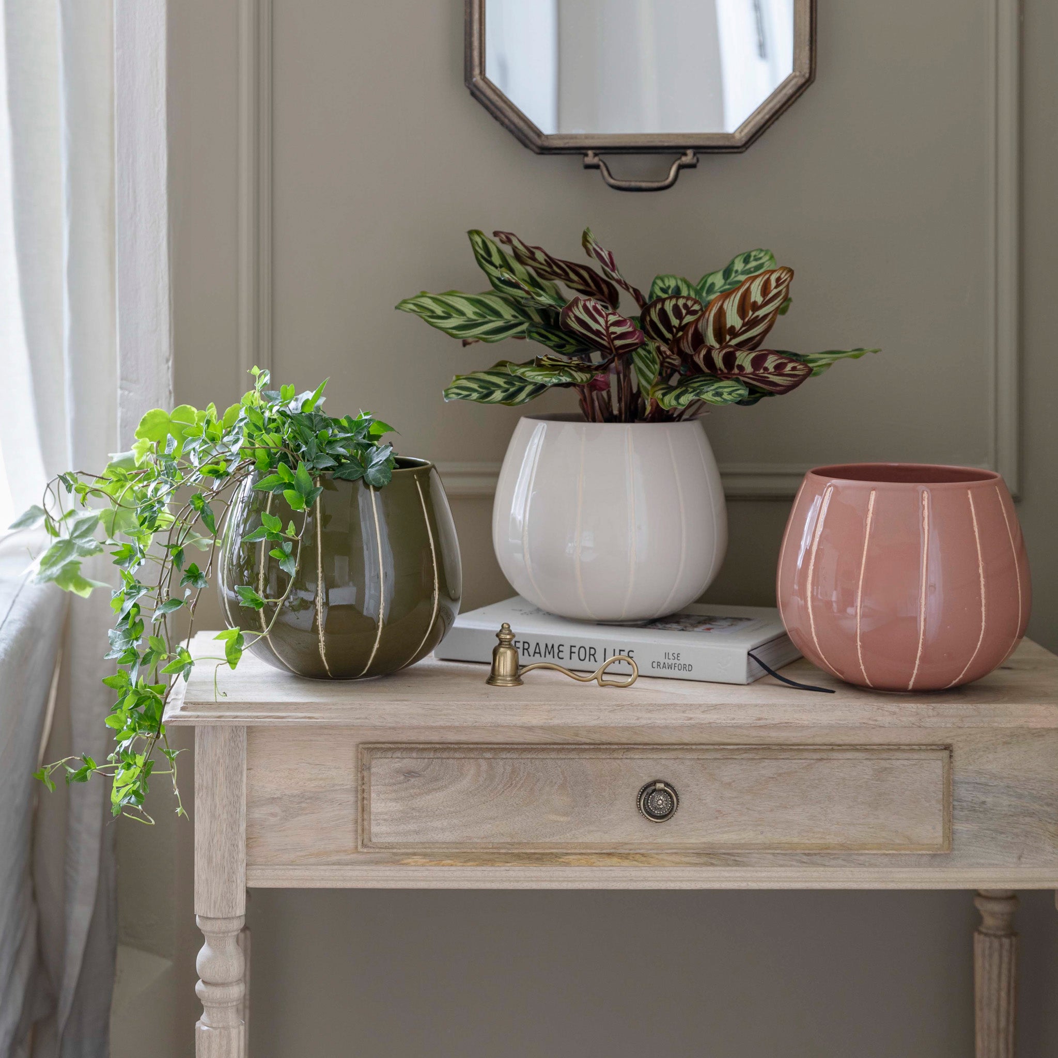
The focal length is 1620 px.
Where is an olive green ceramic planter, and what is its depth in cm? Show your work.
Location: (348, 576)
Endpoints: (226, 613), (458, 544)
Apparent size = sqrt((458 - 226)^2 + (613 - 544)^2) = 242 px
Real size ≈ 19.1 cm
Depth = focal length * real size / apparent size = 1620 * 19.1 / 242 = 127.9 cm
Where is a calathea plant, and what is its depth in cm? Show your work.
Location: (621, 347)
Endpoints: (401, 309), (875, 351)
Apparent size = sqrt((875 - 401)^2 + (351 - 309)^2) = 476 px
Real size ≈ 40.8 cm
Depth = focal length * real size / apparent size = 1620 * 40.8 / 476 = 138.9 cm
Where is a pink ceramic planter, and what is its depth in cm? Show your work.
Location: (904, 574)
Endpoints: (781, 553), (1030, 599)
Apparent size = sqrt((1030 - 781)^2 + (599 - 553)^2) = 253 px
Real size ≈ 19.7 cm
Depth = focal length * real size / apparent size = 1620 * 19.7 / 253 = 126.1 cm
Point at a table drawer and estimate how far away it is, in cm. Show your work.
Location: (617, 783)
Endpoints: (363, 796), (947, 800)
Apparent size = sqrt((947 - 363)^2 + (800 - 796)^2) = 584 px
Real size ≈ 46.0 cm
Depth = focal length * real size / apparent size = 1620 * 46.0 / 584 = 127.6 cm
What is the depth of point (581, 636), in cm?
135.4
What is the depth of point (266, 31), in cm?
155.0
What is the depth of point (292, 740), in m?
1.267
